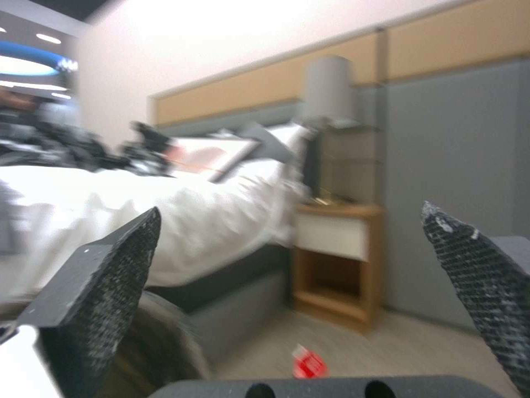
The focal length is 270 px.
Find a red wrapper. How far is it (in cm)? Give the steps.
Pixel: (309, 361)
Endpoints: (293, 361), (324, 361)
Size in the image = 324 - 293 = 31 px
Physical size ~ 11.2 cm
Distance = focal length * physical size / size in the image = 270 * 11.2 / 31 = 97.5 cm
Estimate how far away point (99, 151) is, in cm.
115.1
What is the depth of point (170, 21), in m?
2.26
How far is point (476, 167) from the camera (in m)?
1.12
